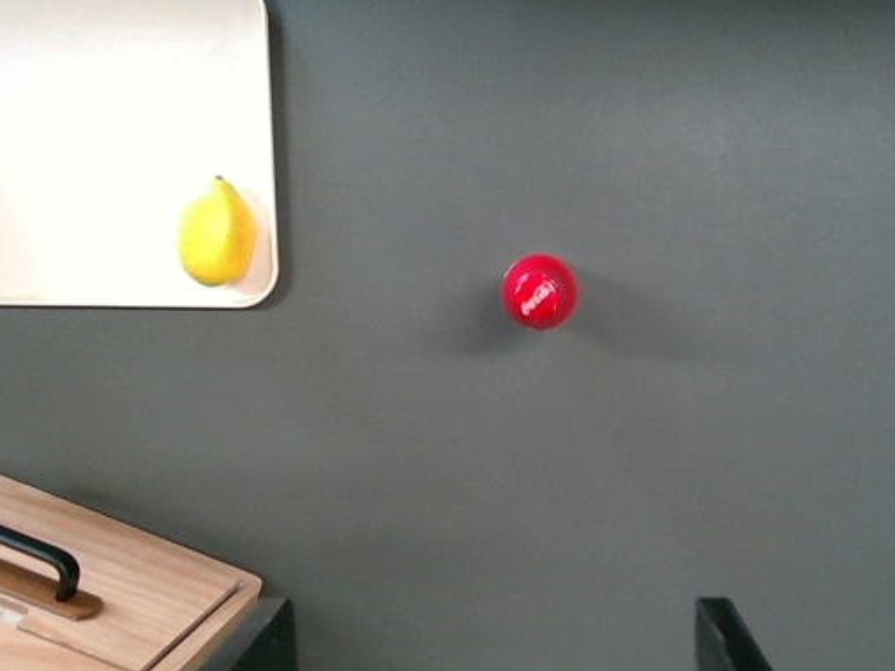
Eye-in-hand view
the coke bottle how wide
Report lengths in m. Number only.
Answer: 0.052
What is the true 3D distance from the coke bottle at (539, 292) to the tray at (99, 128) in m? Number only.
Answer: 0.404
